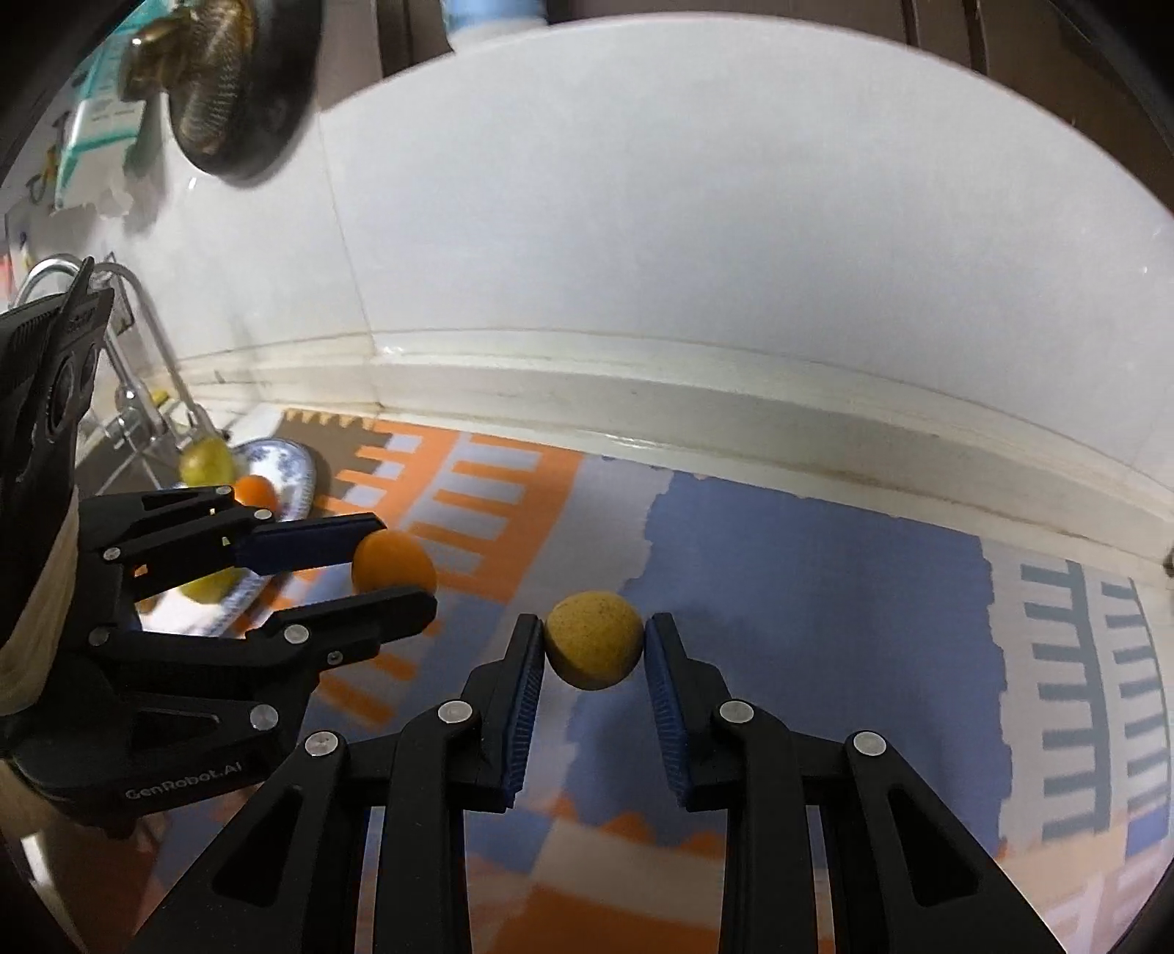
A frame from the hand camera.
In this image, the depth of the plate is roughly 28 cm.
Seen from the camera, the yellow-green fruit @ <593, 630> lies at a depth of 11 cm.
